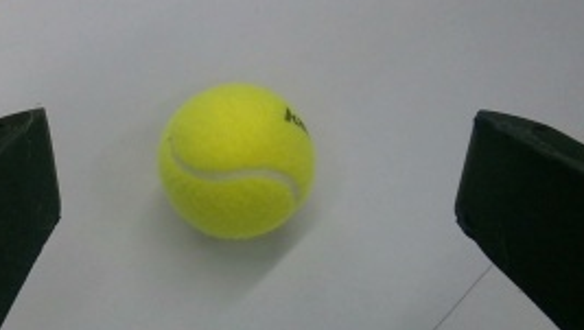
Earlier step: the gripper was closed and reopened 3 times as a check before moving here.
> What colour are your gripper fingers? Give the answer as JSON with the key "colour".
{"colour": "black"}
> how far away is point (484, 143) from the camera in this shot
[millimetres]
95 mm.
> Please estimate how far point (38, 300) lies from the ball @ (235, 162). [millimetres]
~110 mm
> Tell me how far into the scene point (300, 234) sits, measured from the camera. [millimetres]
About 229 mm.
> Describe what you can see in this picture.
A yellow-green tennis ball with a pale curved seam rests on a plain light-coloured surface between two dark gripper fingers.
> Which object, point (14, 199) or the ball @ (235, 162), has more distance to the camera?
I'd go with the ball @ (235, 162).
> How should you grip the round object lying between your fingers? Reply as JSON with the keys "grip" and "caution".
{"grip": "centre the fingers on opposite sides of it and close gently", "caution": "it can roll away if one finger touches it first"}
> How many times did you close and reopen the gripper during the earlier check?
3 times
